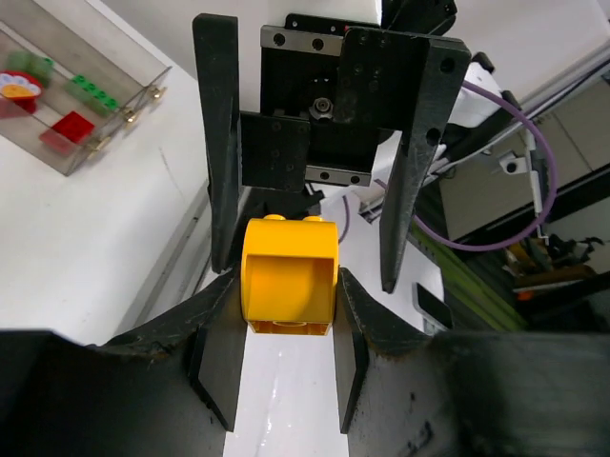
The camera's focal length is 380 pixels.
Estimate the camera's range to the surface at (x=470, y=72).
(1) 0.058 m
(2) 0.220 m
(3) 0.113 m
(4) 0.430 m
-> 4
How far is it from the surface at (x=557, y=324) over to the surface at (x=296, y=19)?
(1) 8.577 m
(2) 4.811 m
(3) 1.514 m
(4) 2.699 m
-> 2
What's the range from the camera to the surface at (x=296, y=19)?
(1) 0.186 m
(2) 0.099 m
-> 1
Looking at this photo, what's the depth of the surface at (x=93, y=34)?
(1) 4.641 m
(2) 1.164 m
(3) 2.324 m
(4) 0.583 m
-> 4
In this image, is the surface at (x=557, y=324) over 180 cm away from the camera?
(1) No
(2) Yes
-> 2
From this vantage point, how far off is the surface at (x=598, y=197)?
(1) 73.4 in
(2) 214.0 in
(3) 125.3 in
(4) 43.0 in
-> 3
